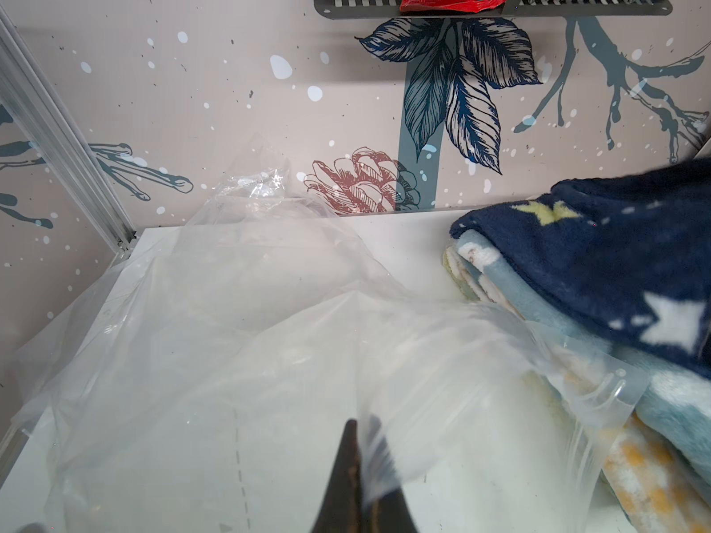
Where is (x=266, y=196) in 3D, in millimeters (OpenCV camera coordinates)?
(-171, -128, 576)

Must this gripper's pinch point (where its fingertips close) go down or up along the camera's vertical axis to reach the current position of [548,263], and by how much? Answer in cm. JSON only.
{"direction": "up", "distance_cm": 5.2}

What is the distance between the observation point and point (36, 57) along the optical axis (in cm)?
41.0

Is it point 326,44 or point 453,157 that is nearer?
point 326,44

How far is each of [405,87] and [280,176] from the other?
26.8 centimetres

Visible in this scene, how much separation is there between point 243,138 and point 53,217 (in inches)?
12.23

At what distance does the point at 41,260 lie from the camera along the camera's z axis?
446mm

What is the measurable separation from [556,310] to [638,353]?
0.066m

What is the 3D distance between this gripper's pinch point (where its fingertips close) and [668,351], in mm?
278

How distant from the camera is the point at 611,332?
25.3cm

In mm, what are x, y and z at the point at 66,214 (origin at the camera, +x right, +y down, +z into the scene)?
(-471, -80, 491)

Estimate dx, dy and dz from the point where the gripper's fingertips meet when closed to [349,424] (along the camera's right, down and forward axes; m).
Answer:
(-0.003, -0.004, -0.005)

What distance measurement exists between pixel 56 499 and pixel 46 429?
8.7cm

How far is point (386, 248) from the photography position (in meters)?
0.534

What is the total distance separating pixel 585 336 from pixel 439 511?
0.205m

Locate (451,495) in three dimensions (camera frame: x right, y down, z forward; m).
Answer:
(0.093, 0.206, 0.291)

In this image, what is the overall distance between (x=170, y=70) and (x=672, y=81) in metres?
0.872

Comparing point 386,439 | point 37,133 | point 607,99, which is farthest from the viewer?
point 607,99

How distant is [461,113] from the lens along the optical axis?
0.539 metres

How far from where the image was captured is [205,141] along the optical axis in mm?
514

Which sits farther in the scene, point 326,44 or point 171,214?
point 171,214

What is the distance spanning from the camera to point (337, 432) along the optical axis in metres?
0.314

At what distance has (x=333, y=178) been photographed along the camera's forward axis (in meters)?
0.588

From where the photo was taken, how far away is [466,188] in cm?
63.9

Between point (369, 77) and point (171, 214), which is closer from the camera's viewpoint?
point (369, 77)

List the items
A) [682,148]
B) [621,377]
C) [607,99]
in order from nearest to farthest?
[621,377], [607,99], [682,148]

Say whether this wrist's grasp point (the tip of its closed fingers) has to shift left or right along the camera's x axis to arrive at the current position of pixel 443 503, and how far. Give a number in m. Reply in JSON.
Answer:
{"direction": "right", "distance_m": 0.083}
